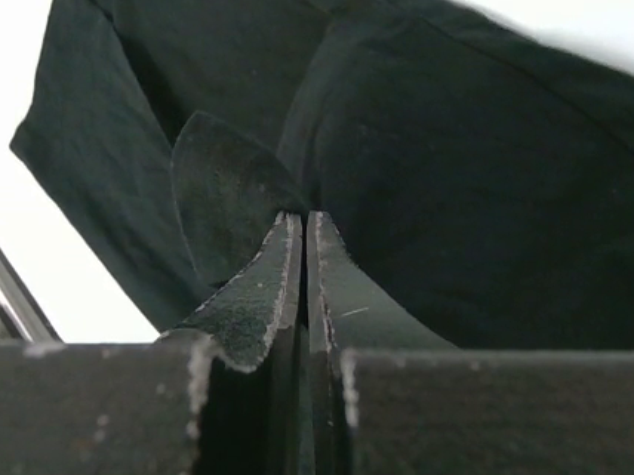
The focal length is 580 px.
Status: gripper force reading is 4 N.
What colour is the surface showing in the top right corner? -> The surface in the top right corner is white.
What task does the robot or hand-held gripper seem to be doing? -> It seems to be handling or folding a piece of clothing.
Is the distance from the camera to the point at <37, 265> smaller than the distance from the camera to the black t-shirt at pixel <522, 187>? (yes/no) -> No
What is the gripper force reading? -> The gripper force reading is 4 N.
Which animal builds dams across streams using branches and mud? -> The beaver builds dams across streams using branches and mud.
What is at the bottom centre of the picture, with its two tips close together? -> The gripper's jaws
